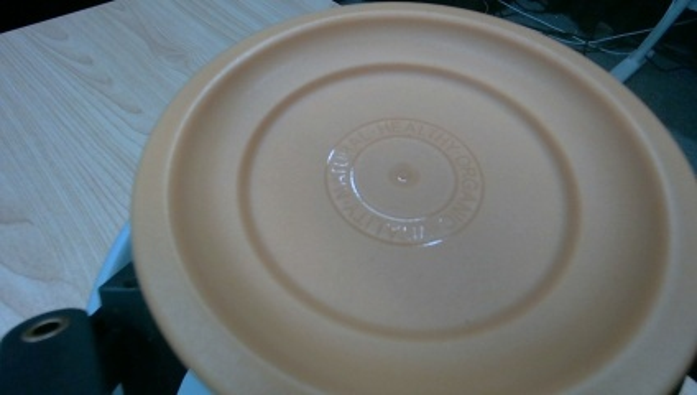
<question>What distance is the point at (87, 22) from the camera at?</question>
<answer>0.345 m</answer>
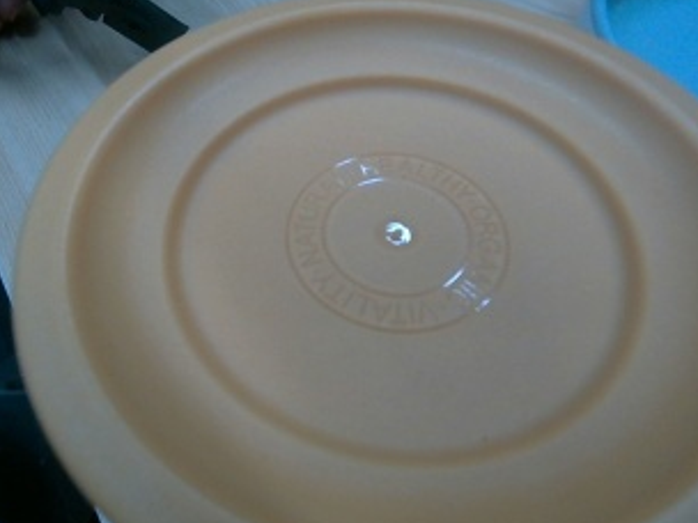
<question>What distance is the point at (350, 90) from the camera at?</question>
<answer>0.099 m</answer>
